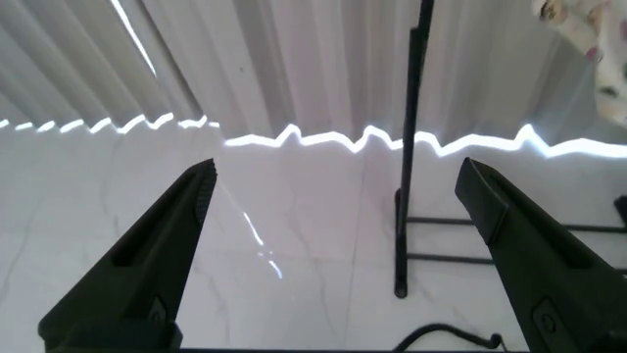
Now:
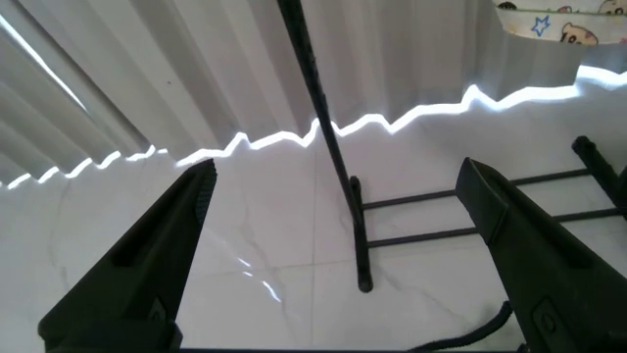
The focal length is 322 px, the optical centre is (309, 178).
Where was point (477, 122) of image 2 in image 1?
[526, 162]
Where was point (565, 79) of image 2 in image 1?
[622, 139]
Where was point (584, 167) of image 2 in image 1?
[622, 225]
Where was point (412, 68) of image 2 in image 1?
[477, 98]
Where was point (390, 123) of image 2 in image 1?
[441, 145]
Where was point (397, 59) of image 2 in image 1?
[465, 87]
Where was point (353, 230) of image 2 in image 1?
[394, 239]
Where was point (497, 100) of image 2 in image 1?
[550, 145]
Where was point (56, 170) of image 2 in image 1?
[108, 121]
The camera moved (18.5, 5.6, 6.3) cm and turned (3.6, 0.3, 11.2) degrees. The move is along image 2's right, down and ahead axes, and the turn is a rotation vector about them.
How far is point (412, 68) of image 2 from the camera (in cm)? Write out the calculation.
Same point in image 1: (477, 98)
Lens distortion: small
Without the rotation = (477, 98) rotated by (-3.6, -0.3, -11.2) degrees = (456, 89)
Parallax in x = 456 − 412 = 44 px
Pixels from centre = 456 − 309 = 147 px
Depth = (focal length × move right − pixels from centre × move ahead) / parallax = (322 × 18.5 − 147 × 6.3) / 44 = (5957 − 926.1) / 44 = 5030.9 / 44 = 114.3 cm
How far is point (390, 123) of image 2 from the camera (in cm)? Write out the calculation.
Same point in image 1: (441, 145)
Lens distortion: small
Without the rotation = (441, 145) rotated by (-3.6, -0.3, -11.2) degrees = (431, 141)
Parallax in x = 431 − 390 = 41 px
Pixels from centre = 431 − 309 = 122 px
Depth = (focal length × move right − pixels from centre × move ahead) / parallax = (322 × 18.5 − 122 × 6.3) / 41 = (5957 − 768.6) / 41 = 5188.4 / 41 = 126.5 cm
